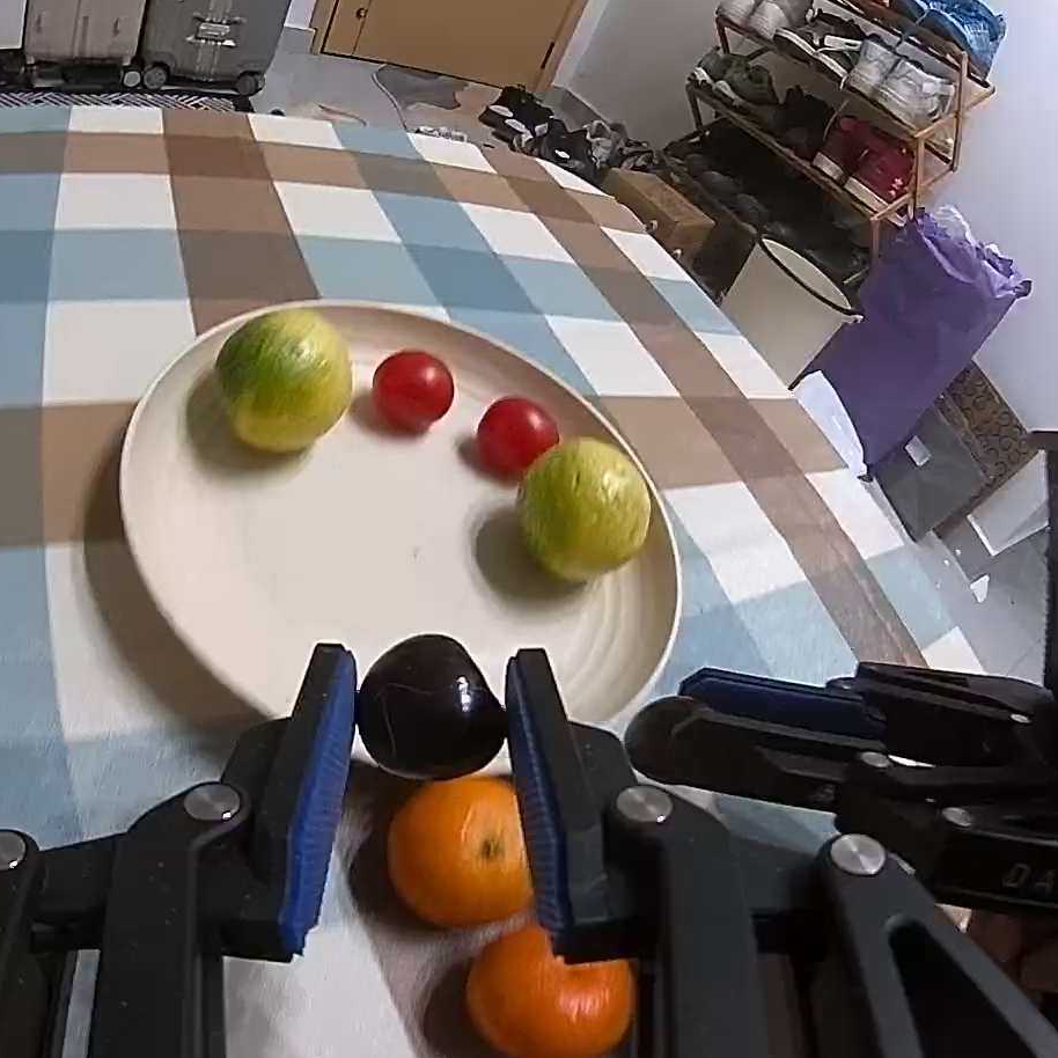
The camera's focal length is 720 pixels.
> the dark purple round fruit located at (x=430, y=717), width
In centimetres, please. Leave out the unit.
2.4
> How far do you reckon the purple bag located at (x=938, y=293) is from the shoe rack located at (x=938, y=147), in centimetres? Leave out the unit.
40.6
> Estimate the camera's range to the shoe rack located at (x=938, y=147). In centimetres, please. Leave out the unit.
113.9
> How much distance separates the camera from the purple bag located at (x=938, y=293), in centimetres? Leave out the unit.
107.2
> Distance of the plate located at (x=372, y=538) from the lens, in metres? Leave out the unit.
0.244
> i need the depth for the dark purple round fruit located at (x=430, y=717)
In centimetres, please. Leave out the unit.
11.8
